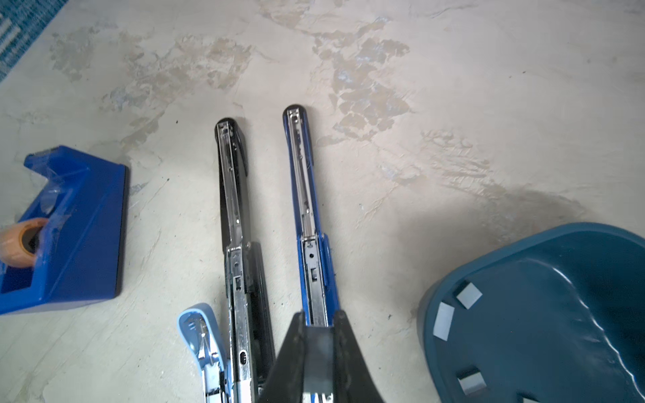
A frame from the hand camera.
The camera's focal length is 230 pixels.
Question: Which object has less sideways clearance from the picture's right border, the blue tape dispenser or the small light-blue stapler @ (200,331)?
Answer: the small light-blue stapler

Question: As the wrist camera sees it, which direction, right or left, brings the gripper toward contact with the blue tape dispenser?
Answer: left

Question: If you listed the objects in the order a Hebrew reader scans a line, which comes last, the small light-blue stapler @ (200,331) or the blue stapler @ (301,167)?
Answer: the small light-blue stapler

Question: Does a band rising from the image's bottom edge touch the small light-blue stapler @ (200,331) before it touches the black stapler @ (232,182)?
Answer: yes

